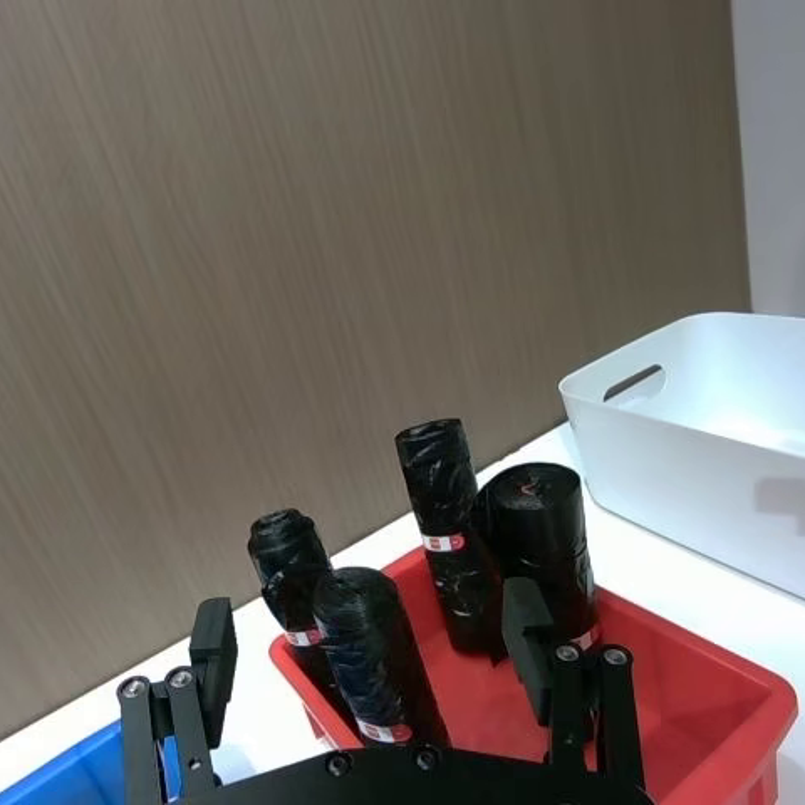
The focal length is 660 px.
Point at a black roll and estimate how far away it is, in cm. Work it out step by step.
Pixel: (369, 646)
Edge pixels: (336, 677), (416, 650)
Apparent size = sqrt((416 - 336)**2 + (677 - 650)**2) = 84 px
Actual size ~ 3.9 cm
Depth = focal length * actual size / apparent size = 660 * 3.9 / 84 = 30.6 cm
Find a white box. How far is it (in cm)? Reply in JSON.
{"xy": [686, 448], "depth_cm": 45.1}
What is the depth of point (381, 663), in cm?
29.8
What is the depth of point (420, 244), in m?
0.622
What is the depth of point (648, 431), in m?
0.477
